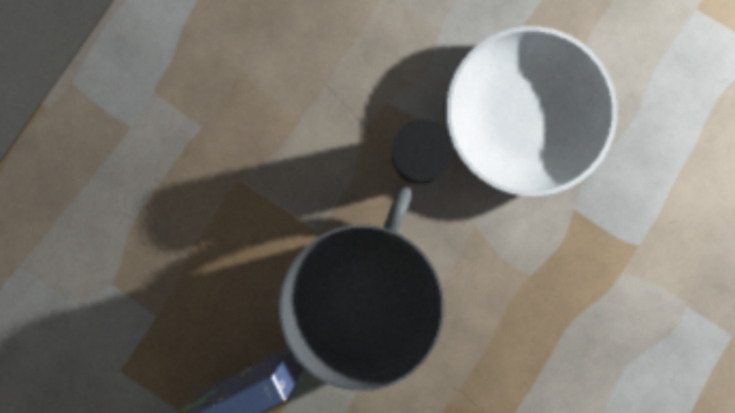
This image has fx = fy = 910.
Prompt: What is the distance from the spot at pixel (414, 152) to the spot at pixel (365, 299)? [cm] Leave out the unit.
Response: 12

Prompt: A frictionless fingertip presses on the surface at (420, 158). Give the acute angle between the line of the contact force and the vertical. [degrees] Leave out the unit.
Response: 0

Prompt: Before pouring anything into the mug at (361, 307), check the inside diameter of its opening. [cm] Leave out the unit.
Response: 9

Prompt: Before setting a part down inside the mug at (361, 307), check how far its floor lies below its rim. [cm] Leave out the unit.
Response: 7

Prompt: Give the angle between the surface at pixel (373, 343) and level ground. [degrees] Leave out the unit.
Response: 1

